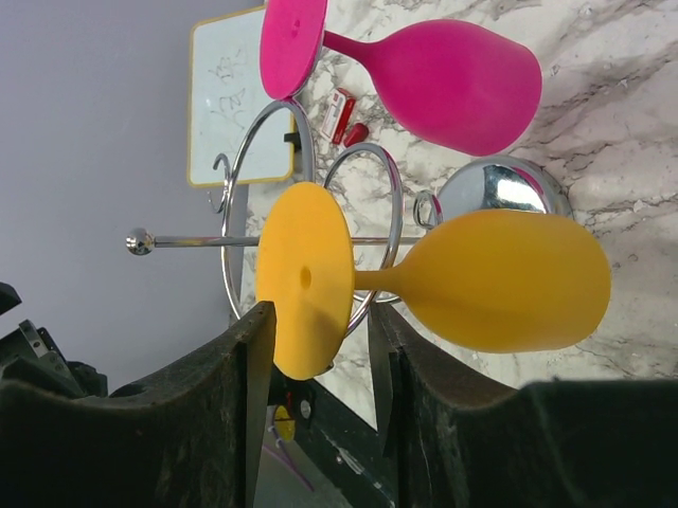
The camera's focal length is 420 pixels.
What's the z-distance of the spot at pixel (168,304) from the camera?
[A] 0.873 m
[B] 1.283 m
A
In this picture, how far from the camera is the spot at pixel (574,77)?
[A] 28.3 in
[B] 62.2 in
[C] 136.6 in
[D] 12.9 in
D
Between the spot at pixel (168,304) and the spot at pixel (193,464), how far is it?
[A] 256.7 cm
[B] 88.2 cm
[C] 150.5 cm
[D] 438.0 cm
B
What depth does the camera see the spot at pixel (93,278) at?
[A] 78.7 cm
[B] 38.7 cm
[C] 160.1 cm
A
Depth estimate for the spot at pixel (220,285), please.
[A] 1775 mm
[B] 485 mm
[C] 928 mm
C
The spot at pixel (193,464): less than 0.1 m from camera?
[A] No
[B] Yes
B
